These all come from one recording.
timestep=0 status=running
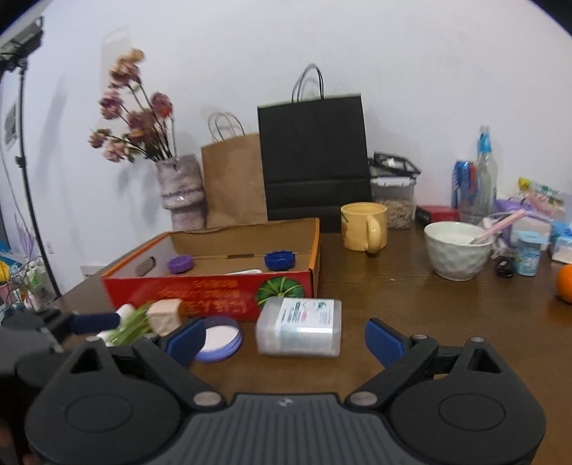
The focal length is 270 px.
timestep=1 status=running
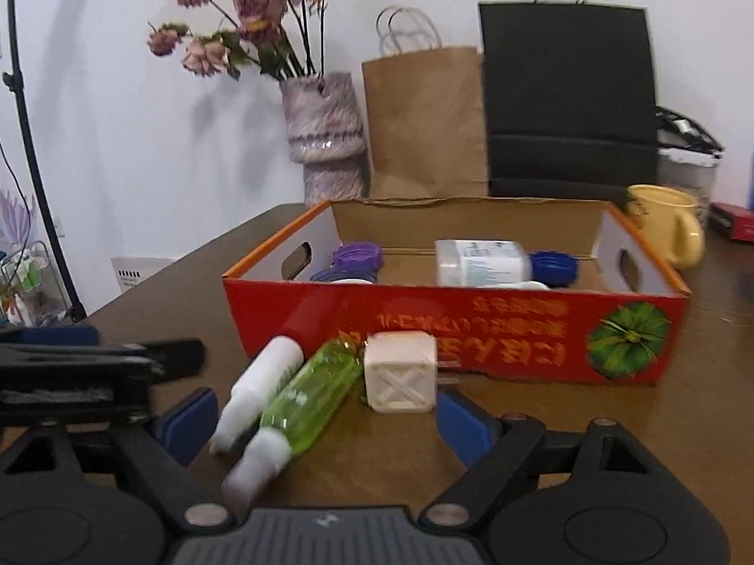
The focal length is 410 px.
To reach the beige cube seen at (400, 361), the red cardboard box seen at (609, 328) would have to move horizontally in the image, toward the left.
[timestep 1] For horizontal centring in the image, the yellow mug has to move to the left.
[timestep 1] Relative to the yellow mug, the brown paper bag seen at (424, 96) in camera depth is farther.
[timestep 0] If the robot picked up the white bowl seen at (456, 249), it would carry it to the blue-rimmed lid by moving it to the left in the frame.
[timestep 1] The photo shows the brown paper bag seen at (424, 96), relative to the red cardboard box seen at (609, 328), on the left.
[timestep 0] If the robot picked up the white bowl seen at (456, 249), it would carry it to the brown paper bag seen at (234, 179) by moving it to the left in the frame.
